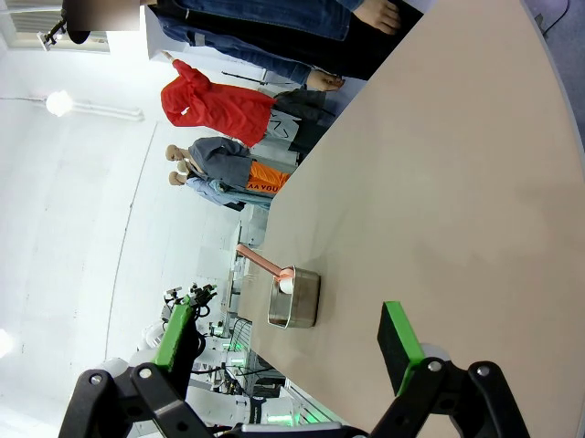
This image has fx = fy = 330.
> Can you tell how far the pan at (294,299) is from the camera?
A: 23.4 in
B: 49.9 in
A: 23.4 in
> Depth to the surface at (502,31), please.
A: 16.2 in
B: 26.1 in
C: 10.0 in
C: 10.0 in
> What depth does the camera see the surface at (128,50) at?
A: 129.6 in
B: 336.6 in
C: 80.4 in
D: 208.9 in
A: 129.6 in
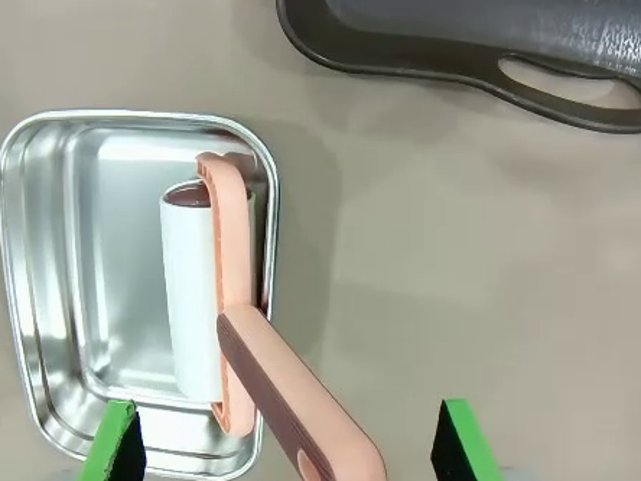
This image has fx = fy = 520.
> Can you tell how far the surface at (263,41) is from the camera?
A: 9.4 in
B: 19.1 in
A: 9.4 in
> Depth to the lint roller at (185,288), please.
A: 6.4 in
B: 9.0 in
B: 9.0 in
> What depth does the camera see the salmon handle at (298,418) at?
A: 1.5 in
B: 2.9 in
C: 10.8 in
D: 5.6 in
D: 5.6 in
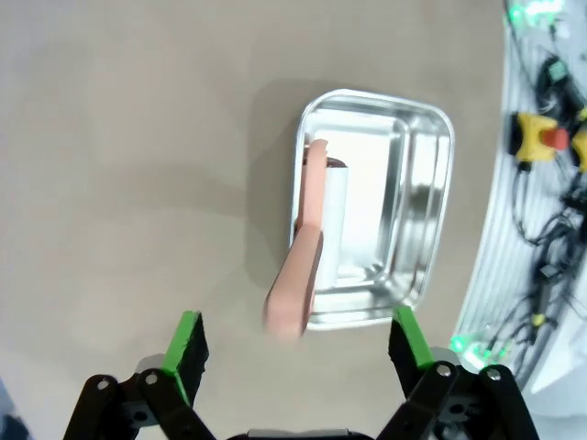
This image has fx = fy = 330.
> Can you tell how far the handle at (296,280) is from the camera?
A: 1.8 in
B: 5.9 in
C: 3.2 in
B: 5.9 in
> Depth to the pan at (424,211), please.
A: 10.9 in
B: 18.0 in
A: 10.9 in
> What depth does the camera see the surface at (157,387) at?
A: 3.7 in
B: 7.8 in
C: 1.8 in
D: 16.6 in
A: 3.7 in
